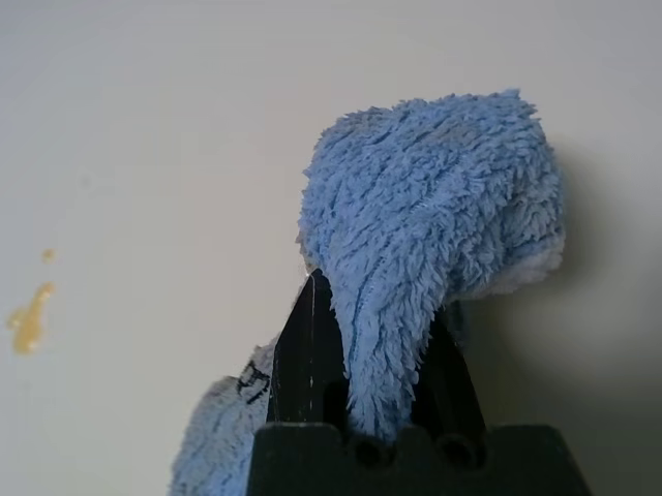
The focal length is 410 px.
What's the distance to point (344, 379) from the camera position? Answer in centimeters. 7.7 cm
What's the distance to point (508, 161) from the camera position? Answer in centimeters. 8.7 cm
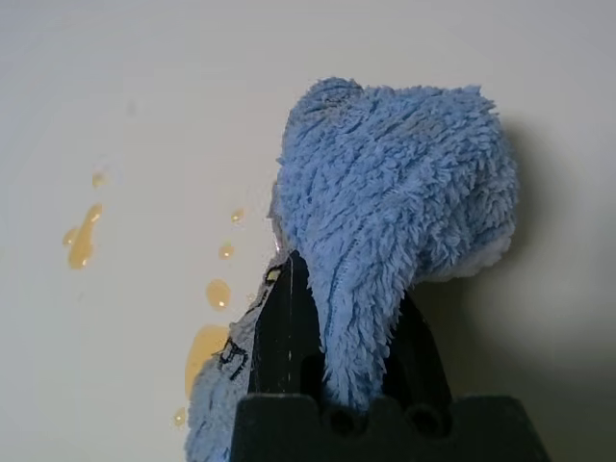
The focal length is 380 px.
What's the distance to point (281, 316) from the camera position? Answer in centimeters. 8.6 cm
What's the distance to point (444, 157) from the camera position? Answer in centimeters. 9.0 cm
